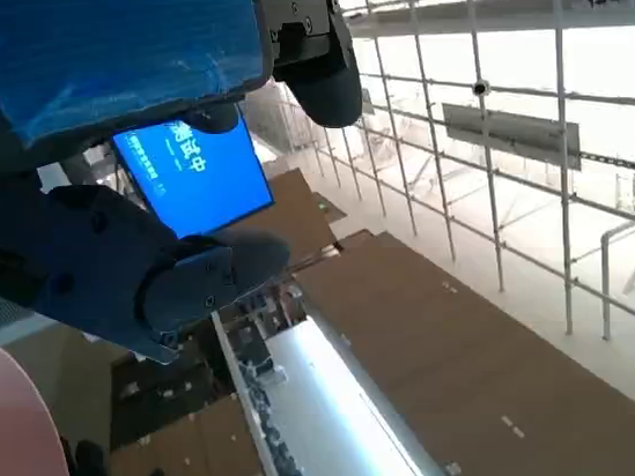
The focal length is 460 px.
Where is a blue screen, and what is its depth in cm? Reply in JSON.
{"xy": [196, 168], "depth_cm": 135.4}
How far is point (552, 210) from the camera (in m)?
2.891
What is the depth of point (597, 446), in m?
1.759
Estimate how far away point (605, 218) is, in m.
2.577
